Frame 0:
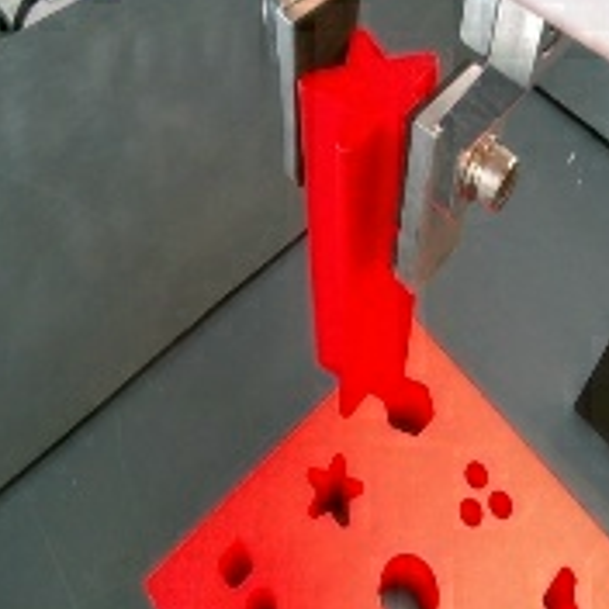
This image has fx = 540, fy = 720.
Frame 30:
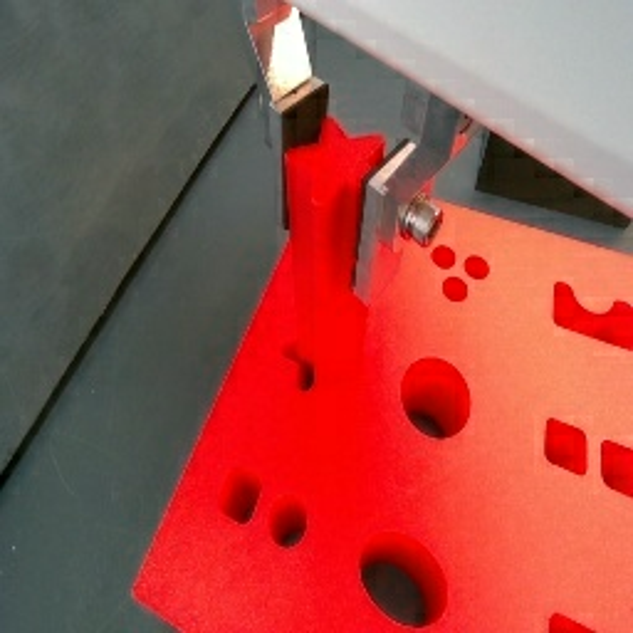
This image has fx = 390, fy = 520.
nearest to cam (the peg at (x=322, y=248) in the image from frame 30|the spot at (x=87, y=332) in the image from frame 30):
the peg at (x=322, y=248) in the image from frame 30
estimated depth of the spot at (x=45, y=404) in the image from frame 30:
27 centimeters
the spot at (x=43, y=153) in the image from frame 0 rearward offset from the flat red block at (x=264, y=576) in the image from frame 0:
7 centimeters
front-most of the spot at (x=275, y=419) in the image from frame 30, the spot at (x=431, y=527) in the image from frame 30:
the spot at (x=431, y=527) in the image from frame 30
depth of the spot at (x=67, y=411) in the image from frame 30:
27 centimeters
